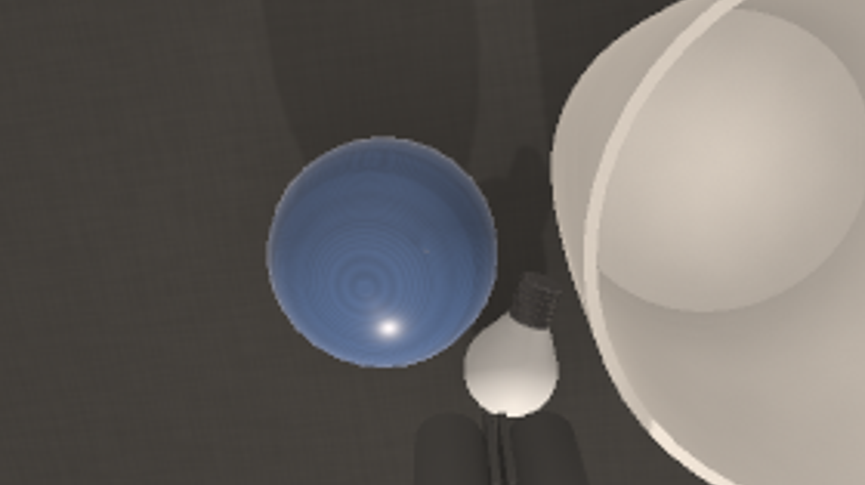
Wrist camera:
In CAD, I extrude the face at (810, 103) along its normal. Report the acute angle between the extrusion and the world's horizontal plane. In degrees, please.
about 90 degrees
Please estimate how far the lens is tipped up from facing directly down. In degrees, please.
about 15 degrees
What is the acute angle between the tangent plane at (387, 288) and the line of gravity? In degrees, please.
about 81 degrees
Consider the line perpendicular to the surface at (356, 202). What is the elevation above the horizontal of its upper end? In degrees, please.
about 52 degrees
